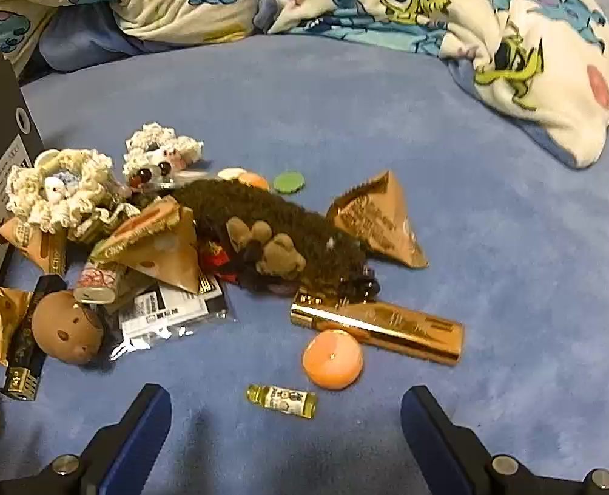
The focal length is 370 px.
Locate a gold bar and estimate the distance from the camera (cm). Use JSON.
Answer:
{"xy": [376, 324], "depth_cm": 15.8}

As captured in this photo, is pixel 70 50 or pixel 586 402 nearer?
pixel 586 402

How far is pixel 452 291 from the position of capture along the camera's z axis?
18.2 centimetres

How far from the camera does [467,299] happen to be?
0.178m

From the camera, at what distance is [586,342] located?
15.4 cm

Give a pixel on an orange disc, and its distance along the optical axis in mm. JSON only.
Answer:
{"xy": [333, 358], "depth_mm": 140}

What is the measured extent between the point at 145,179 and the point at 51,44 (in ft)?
2.056

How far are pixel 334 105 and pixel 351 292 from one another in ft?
0.756

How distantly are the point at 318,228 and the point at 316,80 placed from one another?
0.288 m

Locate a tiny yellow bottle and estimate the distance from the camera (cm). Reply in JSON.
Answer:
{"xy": [281, 400], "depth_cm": 13.7}

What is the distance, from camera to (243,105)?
34.5 cm

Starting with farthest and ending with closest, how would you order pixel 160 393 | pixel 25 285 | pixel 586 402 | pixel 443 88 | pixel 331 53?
pixel 331 53 → pixel 443 88 → pixel 25 285 → pixel 586 402 → pixel 160 393

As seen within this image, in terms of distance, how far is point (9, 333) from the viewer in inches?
6.10

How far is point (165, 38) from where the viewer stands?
0.525 meters

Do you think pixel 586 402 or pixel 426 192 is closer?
pixel 586 402

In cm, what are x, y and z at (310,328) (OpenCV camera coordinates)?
(0.3, 3.7, 16.9)

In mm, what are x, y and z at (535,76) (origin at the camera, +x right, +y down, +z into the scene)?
(227, -173, 286)

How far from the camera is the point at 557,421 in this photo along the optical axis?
0.423ft

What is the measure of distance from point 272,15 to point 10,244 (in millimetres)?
539

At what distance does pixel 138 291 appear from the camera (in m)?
0.182
